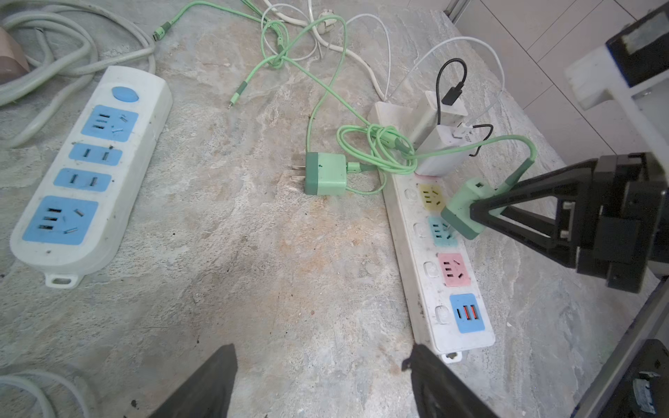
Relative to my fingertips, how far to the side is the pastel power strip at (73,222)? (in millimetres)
182 millimetres left.
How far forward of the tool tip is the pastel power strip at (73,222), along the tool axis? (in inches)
Approx. 3.4 inches.
